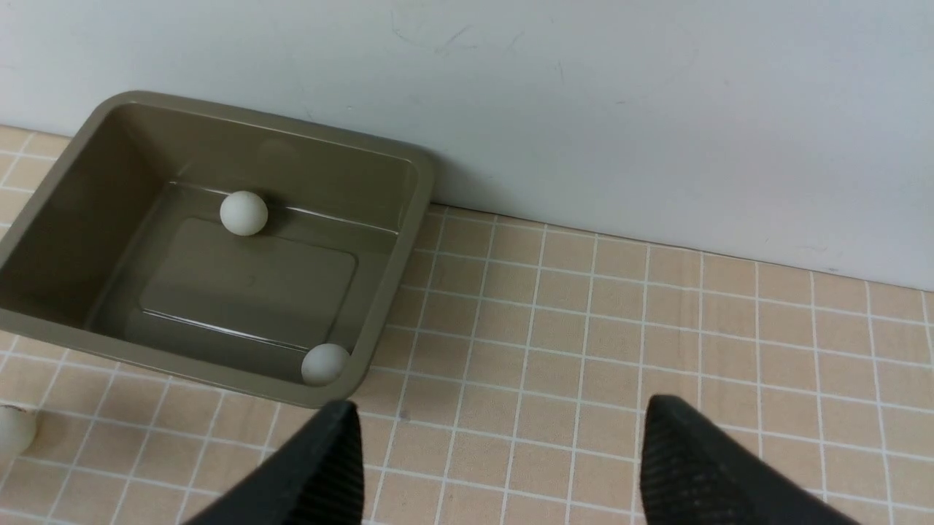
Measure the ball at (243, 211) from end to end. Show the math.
Real span ≈ 4.0 cm
Edge pixels: (243, 191), (243, 235)
Apparent span = 235 − 191 = 44 px
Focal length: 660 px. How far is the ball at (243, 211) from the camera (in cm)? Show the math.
Distance from the camera = focal length × real span / apparent span = 660 × 4.0 / 44 = 60.0 cm
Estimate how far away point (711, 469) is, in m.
0.088
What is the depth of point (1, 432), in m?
0.492
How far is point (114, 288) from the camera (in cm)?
58.9
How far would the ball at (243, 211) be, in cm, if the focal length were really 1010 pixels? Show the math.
Distance from the camera = focal length × real span / apparent span = 1010 × 4.0 / 44 = 91.8 cm
